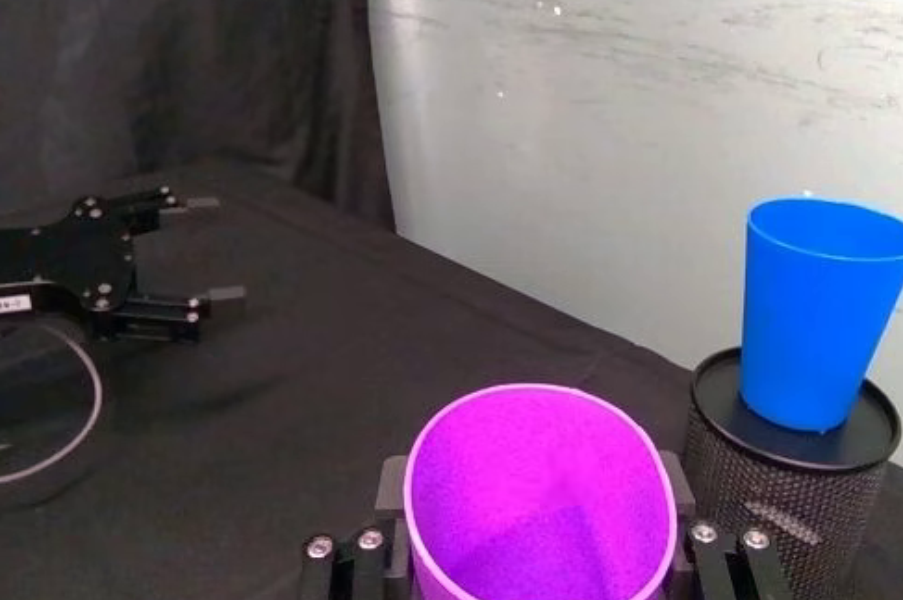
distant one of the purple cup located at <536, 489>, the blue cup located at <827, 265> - The blue cup
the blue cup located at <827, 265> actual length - 98 mm
